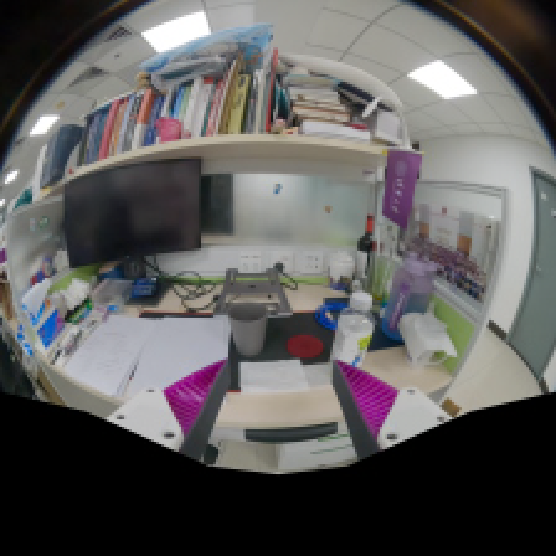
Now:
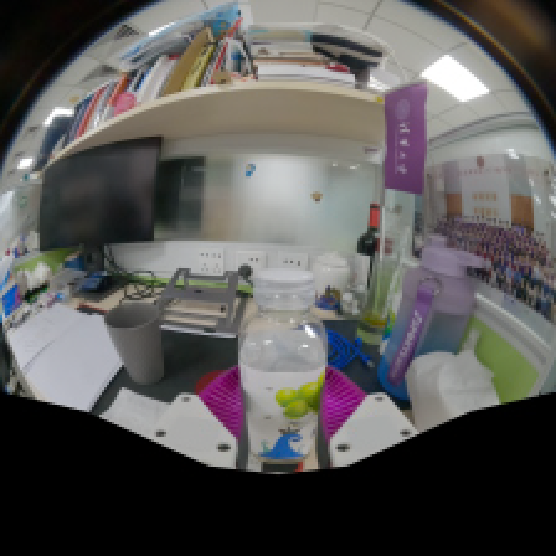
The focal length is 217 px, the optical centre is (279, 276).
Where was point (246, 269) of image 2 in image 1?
[280, 265]
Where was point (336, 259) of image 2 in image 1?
[345, 256]
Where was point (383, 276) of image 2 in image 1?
[378, 269]
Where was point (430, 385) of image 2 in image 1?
[411, 327]
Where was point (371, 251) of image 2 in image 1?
[368, 249]
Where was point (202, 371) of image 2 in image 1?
[284, 338]
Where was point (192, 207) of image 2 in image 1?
[230, 218]
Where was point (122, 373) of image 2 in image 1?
[232, 353]
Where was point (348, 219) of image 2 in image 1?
[350, 224]
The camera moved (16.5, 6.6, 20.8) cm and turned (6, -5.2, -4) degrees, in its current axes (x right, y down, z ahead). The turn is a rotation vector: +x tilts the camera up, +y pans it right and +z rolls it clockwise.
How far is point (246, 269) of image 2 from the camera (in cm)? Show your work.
Same point in image 1: (280, 265)
Lens distortion: small
Without the rotation = (280, 265) rotated by (-6, 5.2, 4) degrees = (300, 289)
Shift in x = 300 - 246 = 54 px
Pixels from centre = 300 - 279 = 21 px
Depth = (focal length * move right - pixels from centre * move ahead) / shift = (217 * 16.5 - 21 * 20.8) / 54 = (3580.5 - 436.8) / 54 = 3143.7 / 54 = 58.2 cm
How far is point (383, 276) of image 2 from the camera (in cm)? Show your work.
Same point in image 1: (378, 269)
Lens distortion: too large to triangulate
Depth by eye ~ 40.8 cm
